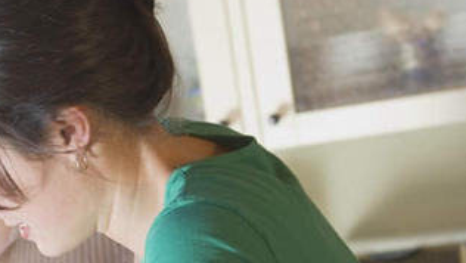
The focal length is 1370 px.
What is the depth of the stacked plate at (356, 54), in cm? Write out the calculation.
Edges: (321, 61), (389, 48)
Actual size ≈ 13.3 cm
Size in the image = √((389 - 321)² + (61 - 48)²) = 69 px
Depth = focal length · actual size / size in the image = 1370 · 13.3 / 69 = 264.1 cm
